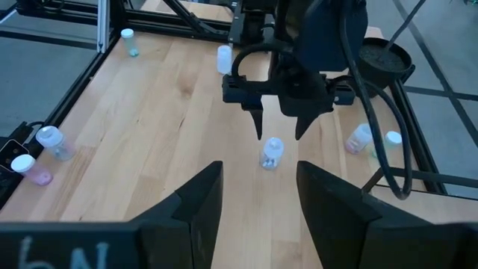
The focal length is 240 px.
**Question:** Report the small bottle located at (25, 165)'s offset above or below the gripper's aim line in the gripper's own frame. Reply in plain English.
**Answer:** The TCP, moving up or down in the end effector's frame to center on the small bottle located at (25, 165), needs to go 0.114 metres down.

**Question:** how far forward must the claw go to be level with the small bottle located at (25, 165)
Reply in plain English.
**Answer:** Along the gripper's pointing direction, the small bottle located at (25, 165) lies ahead of the fingertips by 0.217 metres.

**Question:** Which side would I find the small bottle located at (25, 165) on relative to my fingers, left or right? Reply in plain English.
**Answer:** Relative to the end effector, the small bottle located at (25, 165) falls on the left.

